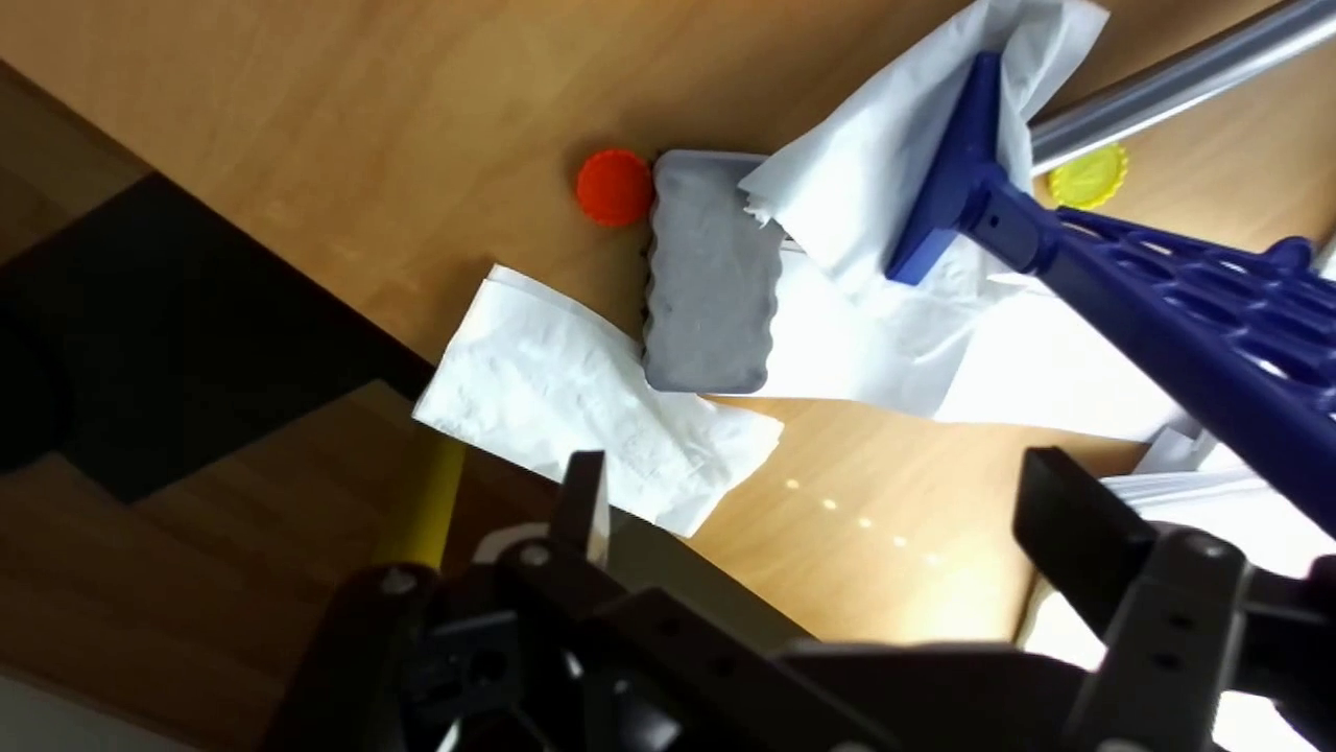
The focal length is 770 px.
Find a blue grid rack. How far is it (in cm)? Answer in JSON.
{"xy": [1169, 323], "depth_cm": 20.9}
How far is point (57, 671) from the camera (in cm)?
151.0
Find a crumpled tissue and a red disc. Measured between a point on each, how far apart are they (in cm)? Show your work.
Crumpled tissue: at (850, 178), depth ≈ 31.3 cm
Red disc: at (614, 186), depth ≈ 31.7 cm
Offset in the image plane ≈ 9.7 cm
Depth offset = 31.7 − 31.3 = 0.4 cm
Total distance = √(offset in the image plane² + depth offset²) = √(9.7² + 0.4²) = 9.7 cm
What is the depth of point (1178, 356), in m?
0.203
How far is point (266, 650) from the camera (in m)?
1.536
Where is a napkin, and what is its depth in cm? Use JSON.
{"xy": [596, 385], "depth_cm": 37.0}
